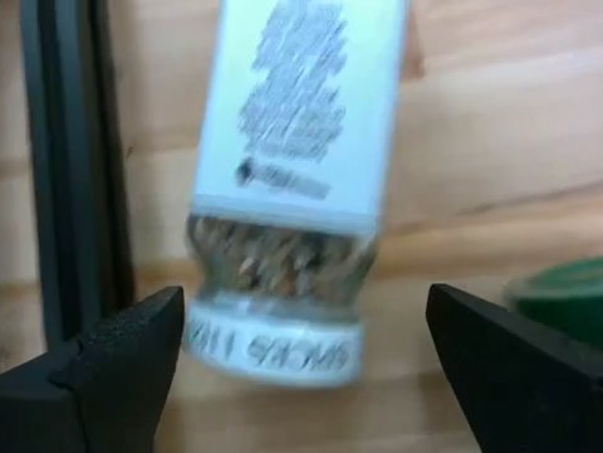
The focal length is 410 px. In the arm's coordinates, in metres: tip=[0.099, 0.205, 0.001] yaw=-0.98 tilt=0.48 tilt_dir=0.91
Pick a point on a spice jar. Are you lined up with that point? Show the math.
Spice jar: at (292, 189)
Where the gripper would land: (307, 301)
Gap right in the image ~ 0.000 m
Gap up in the image ~ 0.024 m
Image right, in the arm's axes = (cos(yaw), sin(yaw)) = (cos(-0.98), sin(-0.98)) = (0.557, -0.830)
Image up, in the arm's axes = (-sin(yaw), cos(yaw)) = (0.830, 0.557)
Move = gap right * image right + gap up * image up = 0.000 * (0.557, -0.830) + 0.024 * (0.830, 0.557) = (0.020, 0.013) m
Goal = tip + move = (0.099, 0.205) + (0.020, 0.013) = (0.119, 0.218) m
Length of the move = sqrt(0.020**2 + 0.013**2) = 0.024 m
Lined up (within 0.02 m)? 0.024 >= 0.02, so no
